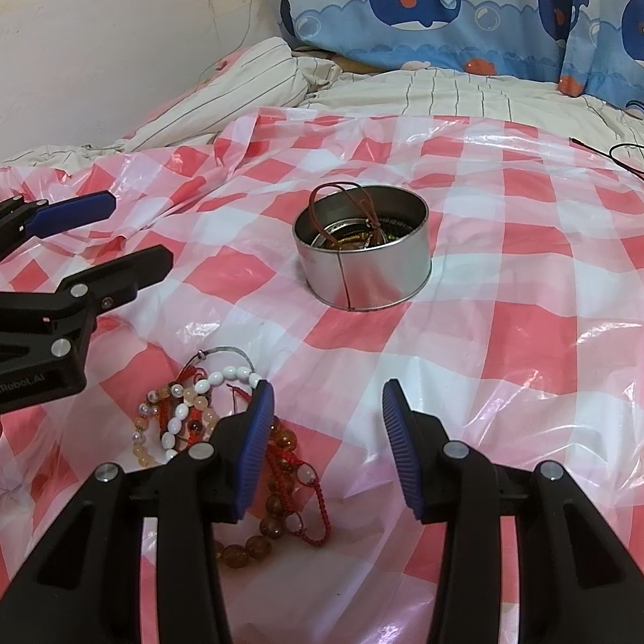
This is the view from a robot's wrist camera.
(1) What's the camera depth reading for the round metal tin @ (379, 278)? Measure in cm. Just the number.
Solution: 20.4
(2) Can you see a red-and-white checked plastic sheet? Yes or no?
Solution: Yes
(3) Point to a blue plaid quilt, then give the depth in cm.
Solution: Not in this picture
